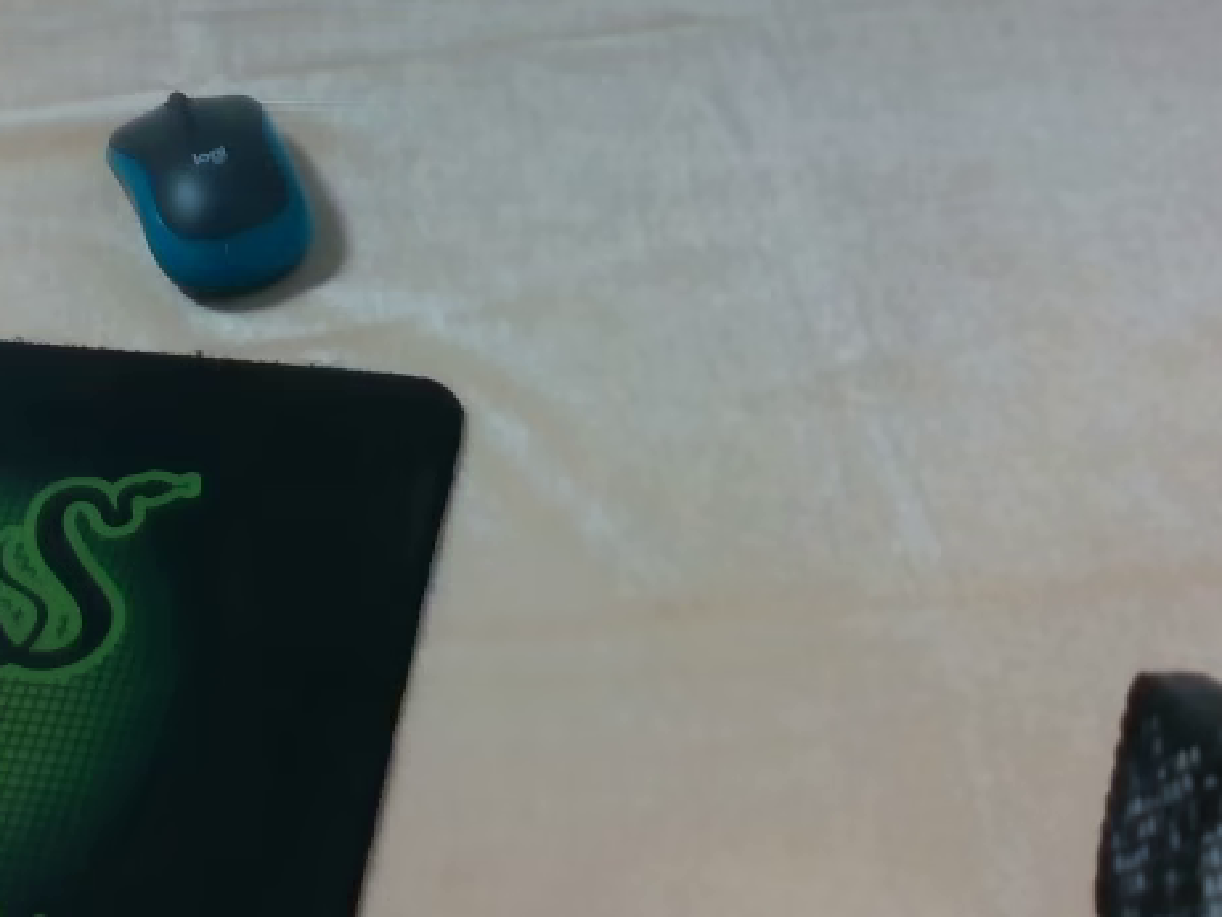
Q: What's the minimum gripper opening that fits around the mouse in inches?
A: 2.1 in.
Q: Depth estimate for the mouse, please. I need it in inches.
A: 20.1 in.
